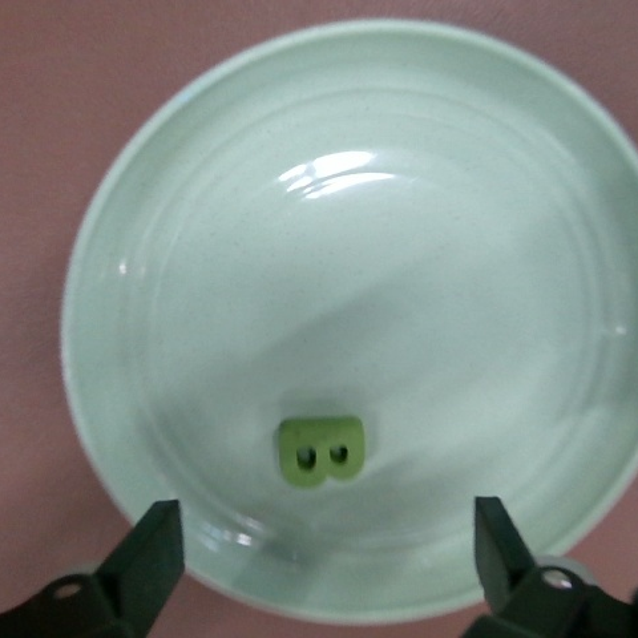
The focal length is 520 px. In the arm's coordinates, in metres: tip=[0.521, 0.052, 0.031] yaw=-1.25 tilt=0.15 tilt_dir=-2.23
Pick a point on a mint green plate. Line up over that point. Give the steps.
Mint green plate: pixel (383, 222)
Spot straight below the gripper: (326, 471)
Error right in the picture ≈ 0.022 m
Error up in the picture ≈ 0.088 m
Picture right, in the arm's axes = (cos(yaw), sin(yaw)) = (cos(-1.25), sin(-1.25)) = (0.315, -0.949)
Picture up, in the arm's axes = (-sin(yaw), cos(yaw)) = (0.949, 0.315)
Move = error right · picture right + error up · picture up = 0.022 · (0.315, -0.949) + 0.088 · (0.949, 0.315) = (0.090, 0.007) m
Target = tip + move = (0.521, 0.052) + (0.090, 0.007) = (0.611, 0.059) m
Distance to move = √(0.090² + 0.007²) = 0.090 m
Lined up to begin with (within 0.02 m)? 0.090 ≥ 0.02, so no
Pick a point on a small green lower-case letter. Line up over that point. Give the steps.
Small green lower-case letter: pixel (319, 448)
Spot straight below the gripper: (326, 471)
Error right in the picture ≈ -0.002 m
Error up in the picture ≈ 0.009 m
Picture right, in the arm's axes = (cos(yaw), sin(yaw)) = (cos(-1.25), sin(-1.25)) = (0.315, -0.949)
Picture up, in the arm's axes = (-sin(yaw), cos(yaw)) = (0.949, 0.315)
Move = error right · picture right + error up · picture up = -0.002 · (0.315, -0.949) + 0.009 · (0.949, 0.315) = (0.008, 0.005) m
Target = tip + move = (0.521, 0.052) + (0.008, 0.005) = (0.529, 0.057) m
Distance to move = √(0.008² + 0.005²) = 0.009 m
Lined up to begin with (within 0.02 m)? 0.009 < 0.02, so yes
